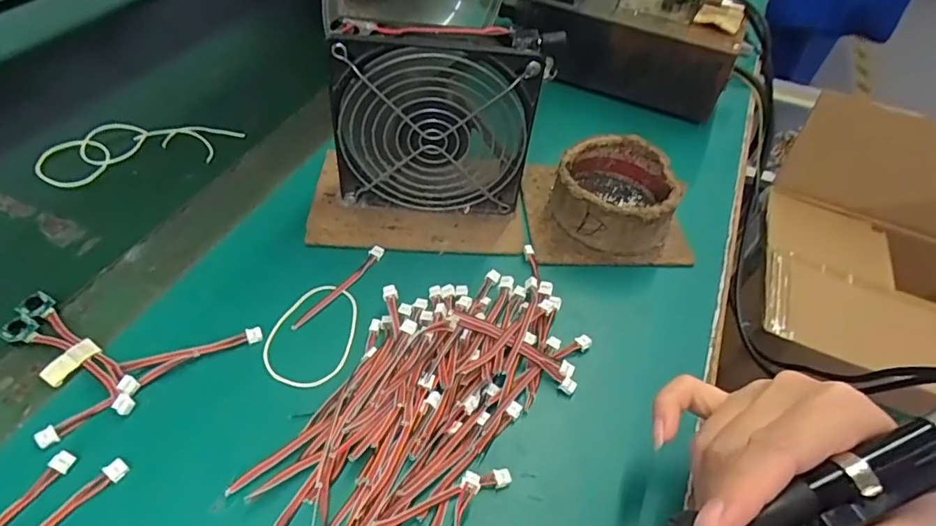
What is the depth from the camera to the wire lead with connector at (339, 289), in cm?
33.2
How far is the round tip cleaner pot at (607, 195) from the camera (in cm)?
38.2
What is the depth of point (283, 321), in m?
0.307
